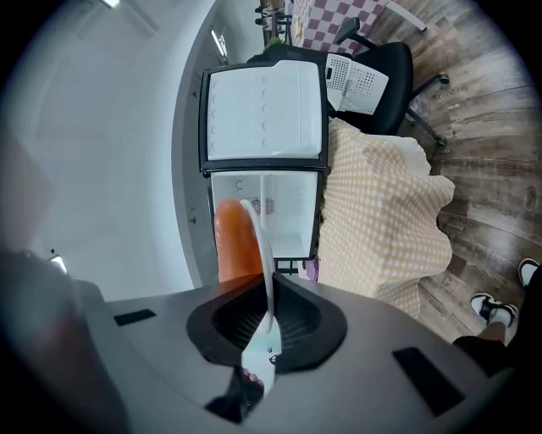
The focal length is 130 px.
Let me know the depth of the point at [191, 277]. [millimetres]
Approximately 1435 millimetres.
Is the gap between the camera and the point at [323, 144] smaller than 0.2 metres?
No.
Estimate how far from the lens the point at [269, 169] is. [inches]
It's roughly 15.7 inches from the lens.
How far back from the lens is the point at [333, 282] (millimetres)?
Approximately 366 millimetres.
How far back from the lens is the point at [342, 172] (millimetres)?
329 millimetres from the camera.
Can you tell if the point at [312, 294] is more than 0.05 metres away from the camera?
Yes.
